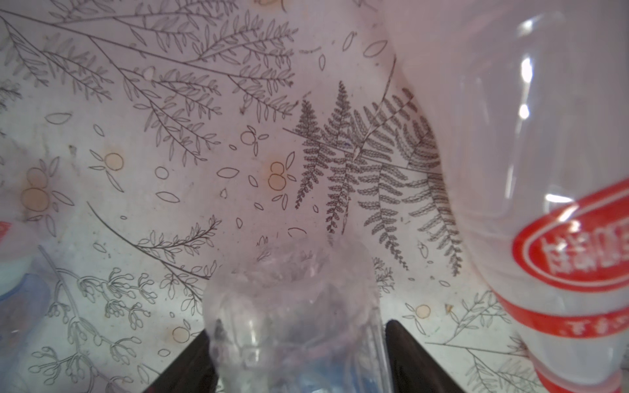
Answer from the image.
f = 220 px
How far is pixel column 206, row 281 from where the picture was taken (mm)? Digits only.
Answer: 117
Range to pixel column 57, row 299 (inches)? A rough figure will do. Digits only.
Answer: 4
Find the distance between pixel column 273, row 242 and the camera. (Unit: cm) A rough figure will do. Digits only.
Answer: 12
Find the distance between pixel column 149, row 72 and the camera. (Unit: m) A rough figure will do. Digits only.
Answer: 0.10
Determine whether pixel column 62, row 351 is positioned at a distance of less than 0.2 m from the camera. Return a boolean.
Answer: true
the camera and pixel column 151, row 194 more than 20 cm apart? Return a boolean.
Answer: false
